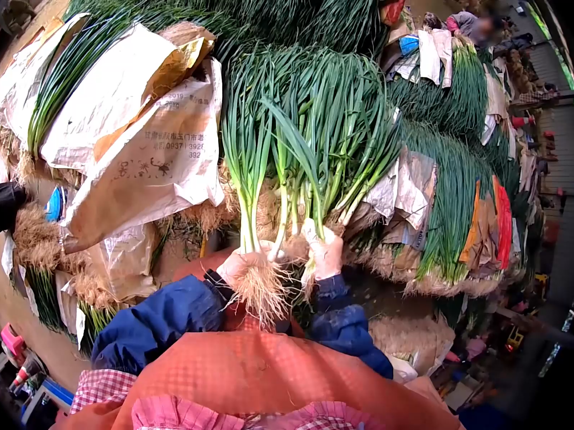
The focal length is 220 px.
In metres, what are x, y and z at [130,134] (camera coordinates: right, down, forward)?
(-0.360, -0.182, 0.387)

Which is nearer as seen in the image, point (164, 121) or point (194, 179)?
point (164, 121)

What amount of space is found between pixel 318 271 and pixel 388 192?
415 mm

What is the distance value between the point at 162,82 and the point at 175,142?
0.634 ft

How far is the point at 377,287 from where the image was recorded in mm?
1532

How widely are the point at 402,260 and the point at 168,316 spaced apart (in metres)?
0.907

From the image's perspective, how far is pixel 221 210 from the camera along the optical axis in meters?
0.622

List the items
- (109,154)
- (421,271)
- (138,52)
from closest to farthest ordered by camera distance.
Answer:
1. (109,154)
2. (138,52)
3. (421,271)

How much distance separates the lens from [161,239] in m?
1.082

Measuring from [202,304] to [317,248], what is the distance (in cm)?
22.4

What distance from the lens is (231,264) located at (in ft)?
1.205

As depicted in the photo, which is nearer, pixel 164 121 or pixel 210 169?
pixel 164 121

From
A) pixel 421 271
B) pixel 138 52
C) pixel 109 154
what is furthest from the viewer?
pixel 421 271

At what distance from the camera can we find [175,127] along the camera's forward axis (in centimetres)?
52.4

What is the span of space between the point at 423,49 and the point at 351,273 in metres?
1.724

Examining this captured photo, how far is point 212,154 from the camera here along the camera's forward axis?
57.0cm

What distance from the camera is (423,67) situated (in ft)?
3.368

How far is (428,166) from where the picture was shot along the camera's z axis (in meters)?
0.934

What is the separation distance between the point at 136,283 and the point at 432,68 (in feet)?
7.603

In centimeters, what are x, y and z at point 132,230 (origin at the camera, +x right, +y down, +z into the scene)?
(-82.7, 9.7, 97.2)

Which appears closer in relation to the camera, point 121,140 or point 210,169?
point 121,140

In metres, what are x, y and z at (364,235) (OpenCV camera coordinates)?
(0.316, 0.086, 0.861)

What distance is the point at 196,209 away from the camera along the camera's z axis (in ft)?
2.035
